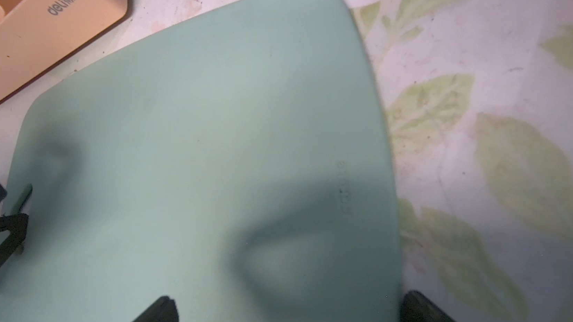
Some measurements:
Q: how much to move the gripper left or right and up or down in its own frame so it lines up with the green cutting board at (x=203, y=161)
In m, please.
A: left 0.046 metres; up 0.027 metres
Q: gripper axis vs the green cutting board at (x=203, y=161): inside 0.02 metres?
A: no
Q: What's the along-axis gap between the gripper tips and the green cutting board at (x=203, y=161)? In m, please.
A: 0.064 metres
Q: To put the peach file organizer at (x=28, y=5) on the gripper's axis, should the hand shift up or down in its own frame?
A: up
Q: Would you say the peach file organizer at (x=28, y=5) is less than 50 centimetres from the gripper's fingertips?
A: yes
